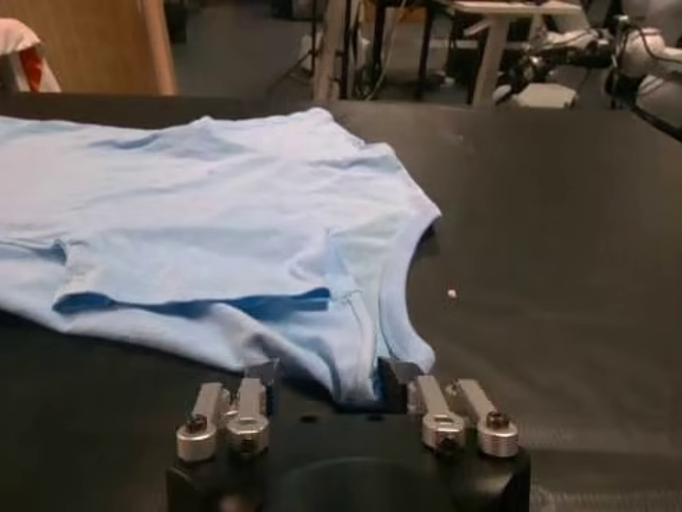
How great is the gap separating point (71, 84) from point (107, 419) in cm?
193.5

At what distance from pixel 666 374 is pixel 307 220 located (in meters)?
0.24

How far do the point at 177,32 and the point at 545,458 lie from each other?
16.731 feet

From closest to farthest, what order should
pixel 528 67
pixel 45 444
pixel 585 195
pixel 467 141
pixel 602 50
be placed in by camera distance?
pixel 45 444
pixel 585 195
pixel 467 141
pixel 602 50
pixel 528 67

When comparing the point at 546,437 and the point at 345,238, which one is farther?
the point at 345,238

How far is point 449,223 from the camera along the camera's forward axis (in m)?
0.37

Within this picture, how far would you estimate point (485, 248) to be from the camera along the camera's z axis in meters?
0.34

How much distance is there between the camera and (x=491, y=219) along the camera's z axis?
379mm

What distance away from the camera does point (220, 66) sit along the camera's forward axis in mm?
3753

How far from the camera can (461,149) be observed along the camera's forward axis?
19.26 inches

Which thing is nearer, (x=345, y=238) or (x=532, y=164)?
(x=345, y=238)

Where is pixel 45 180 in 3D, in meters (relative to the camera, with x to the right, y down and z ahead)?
(-0.265, -0.068, 0.391)

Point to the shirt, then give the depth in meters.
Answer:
(170,208), 0.360 meters

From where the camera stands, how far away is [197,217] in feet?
1.13

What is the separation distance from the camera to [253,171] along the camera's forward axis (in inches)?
16.47

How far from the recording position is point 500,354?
0.26 m

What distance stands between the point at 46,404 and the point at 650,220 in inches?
17.65

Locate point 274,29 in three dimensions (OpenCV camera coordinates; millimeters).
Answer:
(-719, -2412, 4874)
